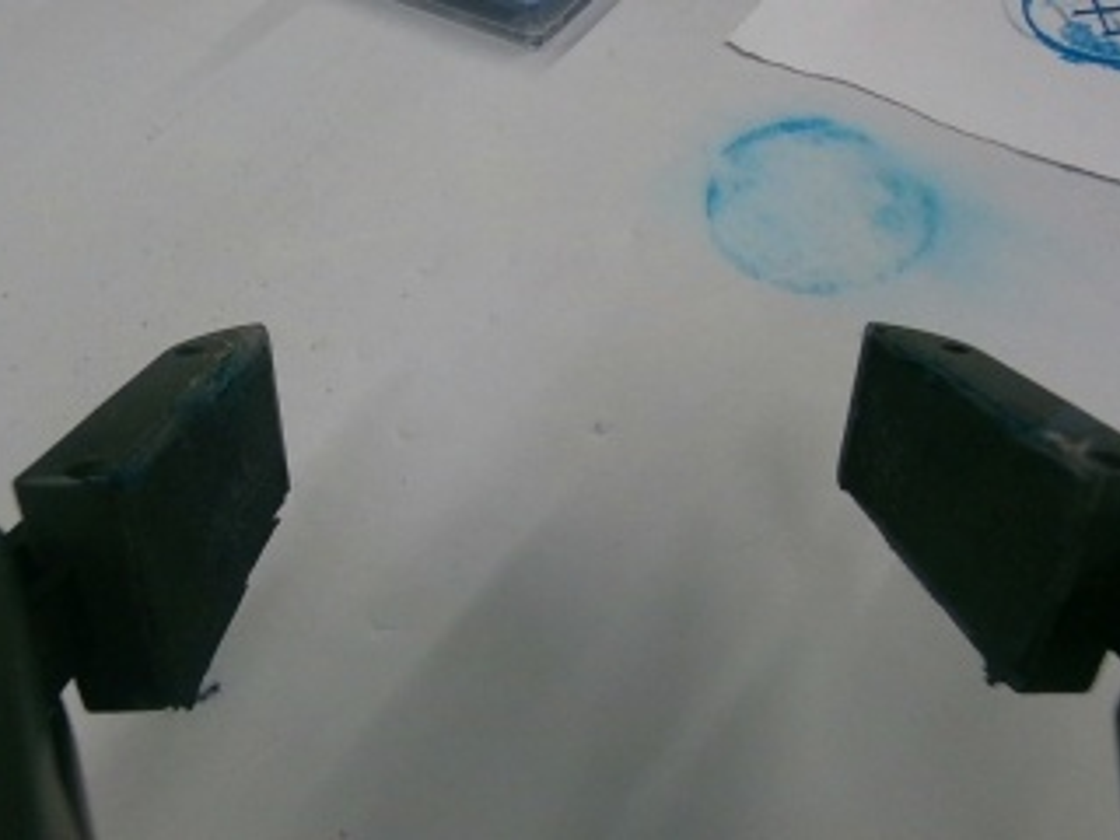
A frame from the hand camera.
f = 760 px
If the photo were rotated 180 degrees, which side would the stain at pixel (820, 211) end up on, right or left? left
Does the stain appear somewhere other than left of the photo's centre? yes
